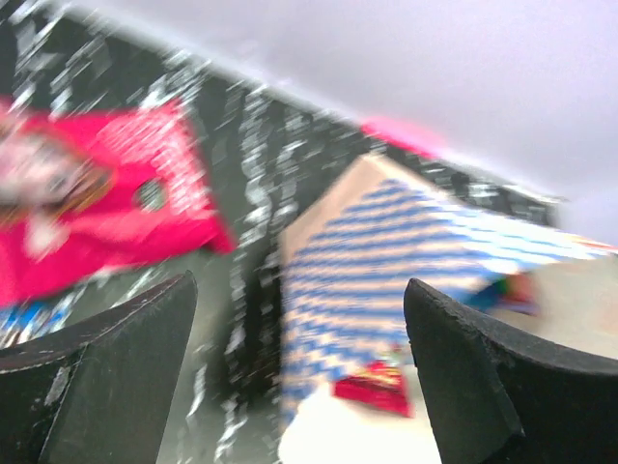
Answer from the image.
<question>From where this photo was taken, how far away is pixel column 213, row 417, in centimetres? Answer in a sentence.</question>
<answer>Seen from the camera, pixel column 213, row 417 lies at a depth of 40.5 centimetres.</answer>
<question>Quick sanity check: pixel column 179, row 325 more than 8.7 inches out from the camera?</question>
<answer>no</answer>
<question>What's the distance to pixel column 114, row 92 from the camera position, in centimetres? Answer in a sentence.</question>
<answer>Pixel column 114, row 92 sits 45.1 centimetres from the camera.</answer>
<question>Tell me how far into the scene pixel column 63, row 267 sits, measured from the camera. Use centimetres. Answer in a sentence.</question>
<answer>Pixel column 63, row 267 is at a depth of 32.2 centimetres.</answer>
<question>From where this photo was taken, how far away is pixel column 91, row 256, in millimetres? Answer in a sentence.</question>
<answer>Pixel column 91, row 256 is at a depth of 344 millimetres.</answer>
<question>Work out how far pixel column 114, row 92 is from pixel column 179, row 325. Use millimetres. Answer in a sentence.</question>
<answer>The real-world distance between pixel column 114, row 92 and pixel column 179, row 325 is approximately 422 millimetres.</answer>
